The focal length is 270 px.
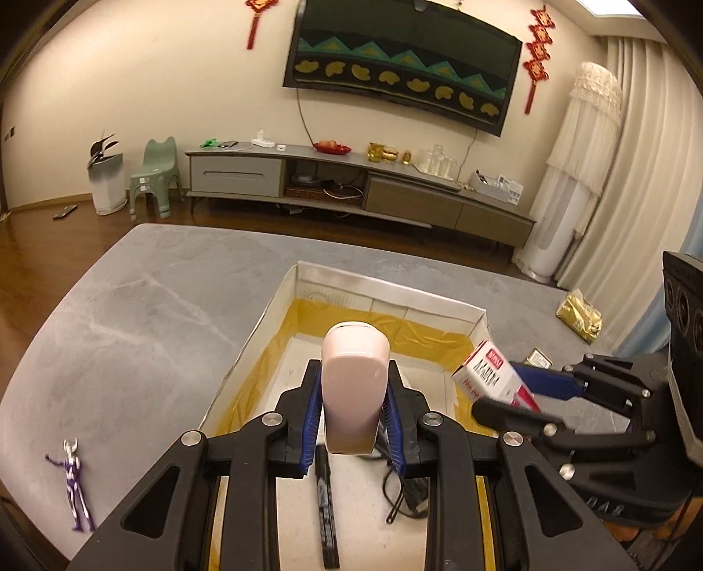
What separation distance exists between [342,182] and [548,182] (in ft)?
4.606

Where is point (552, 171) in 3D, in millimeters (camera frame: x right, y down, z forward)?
(1331, -838, 1270)

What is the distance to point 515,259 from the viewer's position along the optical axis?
1.684m

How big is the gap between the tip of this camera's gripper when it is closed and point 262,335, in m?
0.112

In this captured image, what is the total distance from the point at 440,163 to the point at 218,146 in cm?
135.8

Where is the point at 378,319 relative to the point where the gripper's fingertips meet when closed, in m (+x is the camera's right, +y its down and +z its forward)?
(0.031, -0.010, 0.171)

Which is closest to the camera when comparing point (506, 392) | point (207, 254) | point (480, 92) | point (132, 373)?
point (506, 392)

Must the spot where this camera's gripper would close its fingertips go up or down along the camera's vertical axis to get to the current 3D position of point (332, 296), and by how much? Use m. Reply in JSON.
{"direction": "up", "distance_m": 0.036}

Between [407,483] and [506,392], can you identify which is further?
[407,483]

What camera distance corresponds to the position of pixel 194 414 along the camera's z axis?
0.238 m

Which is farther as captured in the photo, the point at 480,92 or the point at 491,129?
the point at 491,129

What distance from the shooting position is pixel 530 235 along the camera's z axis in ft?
5.010

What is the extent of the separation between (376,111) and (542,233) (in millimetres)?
1328

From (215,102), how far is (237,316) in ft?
5.610

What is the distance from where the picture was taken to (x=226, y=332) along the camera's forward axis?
332 mm

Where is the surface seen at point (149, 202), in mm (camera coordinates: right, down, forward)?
(-1516, -713, 1517)

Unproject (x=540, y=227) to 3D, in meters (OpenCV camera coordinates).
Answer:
(1.272, -0.473, 1.447)

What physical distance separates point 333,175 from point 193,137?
1037 millimetres

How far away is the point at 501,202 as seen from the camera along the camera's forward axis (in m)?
1.524

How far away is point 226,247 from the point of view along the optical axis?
0.483 metres

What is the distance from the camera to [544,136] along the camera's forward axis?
132.2 centimetres

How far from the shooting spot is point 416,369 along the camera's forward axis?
33.9cm

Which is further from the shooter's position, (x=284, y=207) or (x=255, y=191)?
(x=284, y=207)

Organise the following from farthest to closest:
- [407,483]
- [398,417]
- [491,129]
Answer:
1. [491,129]
2. [407,483]
3. [398,417]

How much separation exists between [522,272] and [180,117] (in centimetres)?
263.5

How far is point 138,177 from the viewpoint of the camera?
1.174 metres

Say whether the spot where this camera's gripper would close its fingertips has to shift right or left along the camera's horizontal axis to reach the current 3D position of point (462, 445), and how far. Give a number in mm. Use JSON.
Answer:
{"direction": "right", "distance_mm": 31}
